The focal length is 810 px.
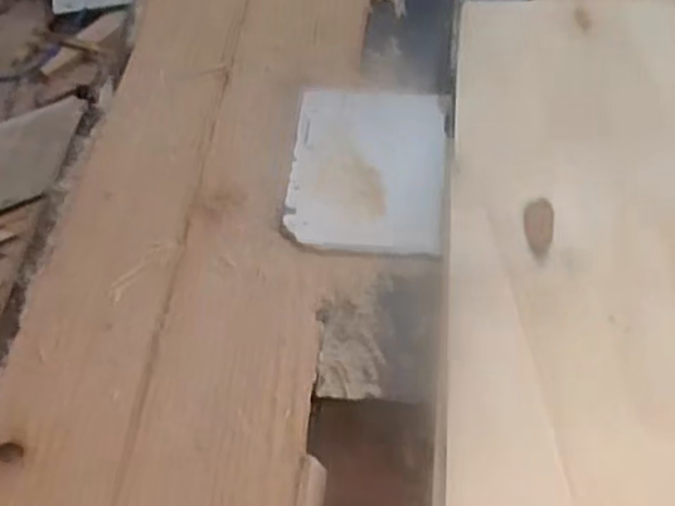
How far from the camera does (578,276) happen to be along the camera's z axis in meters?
0.569

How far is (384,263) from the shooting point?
62.0 centimetres

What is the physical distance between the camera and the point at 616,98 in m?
0.644

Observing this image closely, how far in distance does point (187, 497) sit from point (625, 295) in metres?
0.328

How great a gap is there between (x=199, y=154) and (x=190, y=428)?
0.244 m

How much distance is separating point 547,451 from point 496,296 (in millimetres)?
115

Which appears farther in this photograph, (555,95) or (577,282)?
(555,95)

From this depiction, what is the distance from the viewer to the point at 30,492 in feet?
1.806

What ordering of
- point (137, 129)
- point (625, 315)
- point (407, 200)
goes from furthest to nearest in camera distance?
1. point (137, 129)
2. point (407, 200)
3. point (625, 315)

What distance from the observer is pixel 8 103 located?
205.0cm

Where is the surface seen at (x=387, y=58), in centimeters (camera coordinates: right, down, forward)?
(4.6, -17.9, 73.9)

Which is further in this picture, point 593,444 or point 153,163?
point 153,163

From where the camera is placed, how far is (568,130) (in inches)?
24.93

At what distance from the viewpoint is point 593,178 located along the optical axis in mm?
610

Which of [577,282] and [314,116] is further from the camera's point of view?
[314,116]

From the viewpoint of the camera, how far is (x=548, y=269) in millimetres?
574

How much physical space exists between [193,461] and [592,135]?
0.388m

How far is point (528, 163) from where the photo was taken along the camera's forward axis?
62.4cm

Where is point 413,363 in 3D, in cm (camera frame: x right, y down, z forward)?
(5.4, 7.8, 57.2)

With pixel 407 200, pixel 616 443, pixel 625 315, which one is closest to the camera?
pixel 616 443

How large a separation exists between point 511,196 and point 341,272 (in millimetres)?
142

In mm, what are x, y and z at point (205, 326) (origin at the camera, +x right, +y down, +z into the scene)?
(-96, 54, 596)

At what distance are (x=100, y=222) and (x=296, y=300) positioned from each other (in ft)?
0.610
